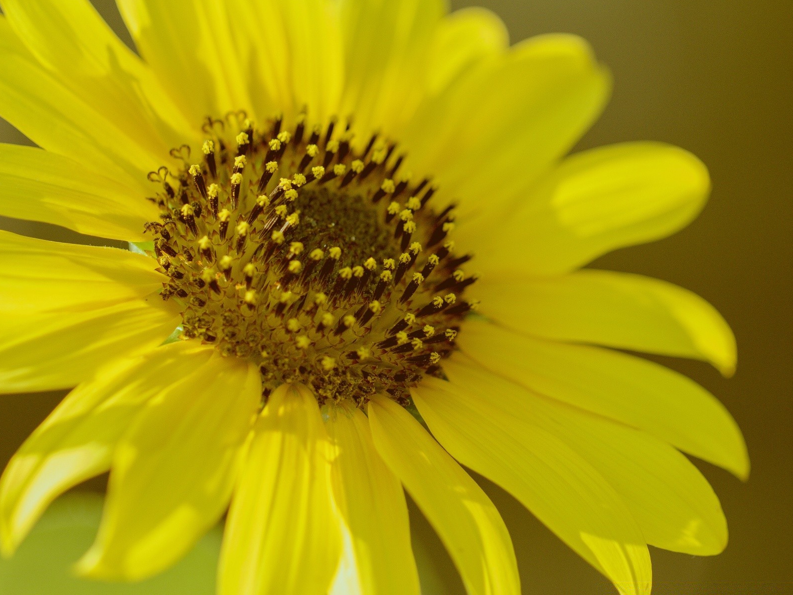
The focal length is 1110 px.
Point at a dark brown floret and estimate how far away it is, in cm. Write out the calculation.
Position in the image: (310, 258)
Edges: (149, 175), (453, 341)
Size in the image = √((453 - 149)² + (341 - 175)²) = 346 px
True size ≈ 3.7 cm
Distance from the camera = focal length · true size / size in the image = 1110 · 3.7 / 346 = 11.9 cm
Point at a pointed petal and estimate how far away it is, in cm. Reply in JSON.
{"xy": [27, 353], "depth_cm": 9.5}
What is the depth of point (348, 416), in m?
0.111
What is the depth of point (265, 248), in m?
0.117
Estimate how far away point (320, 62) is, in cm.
12.5
